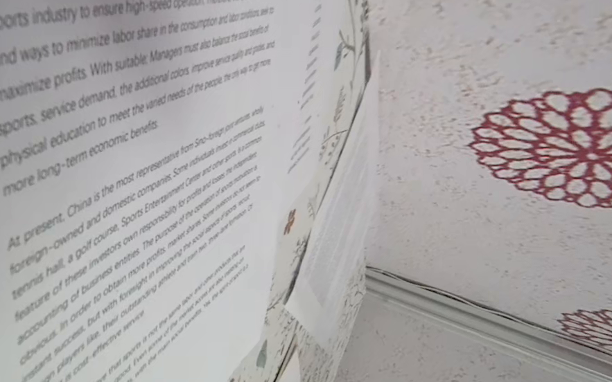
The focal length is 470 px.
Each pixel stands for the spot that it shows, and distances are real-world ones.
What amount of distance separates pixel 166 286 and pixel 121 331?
0.086 ft

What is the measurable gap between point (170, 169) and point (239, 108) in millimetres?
48

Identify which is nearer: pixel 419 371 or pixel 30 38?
pixel 30 38

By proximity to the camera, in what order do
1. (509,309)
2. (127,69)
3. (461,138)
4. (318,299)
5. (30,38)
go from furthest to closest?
(509,309) → (461,138) → (318,299) → (127,69) → (30,38)

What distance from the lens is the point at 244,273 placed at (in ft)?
0.794

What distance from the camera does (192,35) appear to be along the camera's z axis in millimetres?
140

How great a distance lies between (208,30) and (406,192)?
528 millimetres

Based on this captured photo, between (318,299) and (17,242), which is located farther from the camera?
(318,299)

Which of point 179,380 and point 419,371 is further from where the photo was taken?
point 419,371

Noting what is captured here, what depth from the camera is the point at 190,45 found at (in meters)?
0.140

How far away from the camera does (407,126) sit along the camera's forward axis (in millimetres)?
534

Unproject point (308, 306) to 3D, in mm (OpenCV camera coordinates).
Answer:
(-3, 91, 415)

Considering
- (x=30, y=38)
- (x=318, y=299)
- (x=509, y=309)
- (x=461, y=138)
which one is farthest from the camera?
(x=509, y=309)

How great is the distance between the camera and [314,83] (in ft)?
0.884

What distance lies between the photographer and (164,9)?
0.123m

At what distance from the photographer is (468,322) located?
908 mm

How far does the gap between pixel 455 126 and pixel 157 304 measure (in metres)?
0.406

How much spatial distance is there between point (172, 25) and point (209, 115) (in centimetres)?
4.0

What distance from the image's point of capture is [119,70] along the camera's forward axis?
11.1cm

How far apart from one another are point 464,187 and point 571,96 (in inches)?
6.79

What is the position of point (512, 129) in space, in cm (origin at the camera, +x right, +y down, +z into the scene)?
(16.4, -5.1, 49.8)

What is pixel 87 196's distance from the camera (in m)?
0.111

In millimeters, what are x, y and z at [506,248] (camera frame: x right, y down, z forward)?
(225, 66, 702)
